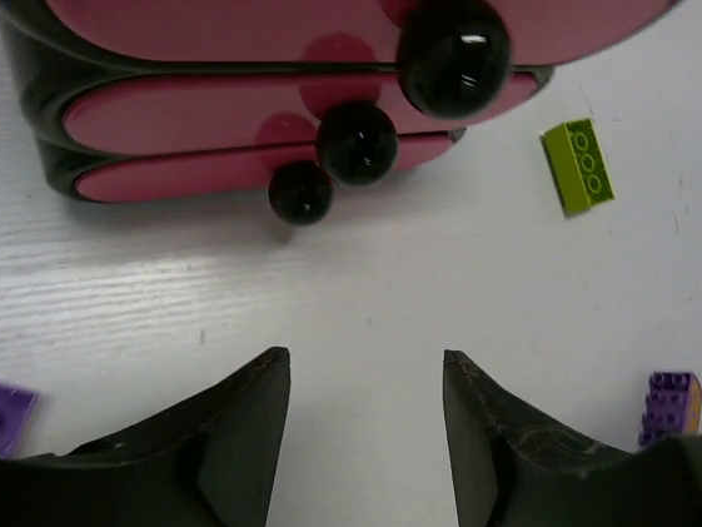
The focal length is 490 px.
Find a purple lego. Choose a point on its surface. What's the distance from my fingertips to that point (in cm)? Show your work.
Where the fingertips would meet: pixel (364, 360), depth: about 14.9 cm
Purple lego: pixel (11, 403), depth: about 18.1 cm
Forward = object depth - fingertip depth = 18.1 - 14.9 = 3.2 cm
Right of the fingertips: about -13.2 cm
Down from the fingertips: about 2.0 cm
Distance = sqrt(forward^2 + right^2 + down^2) = sqrt(3.2^2 + (-13.2)^2 + 2.0^2) = 13.7 cm
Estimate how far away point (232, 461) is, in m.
0.095
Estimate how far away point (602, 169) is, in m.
0.363
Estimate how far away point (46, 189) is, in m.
0.211
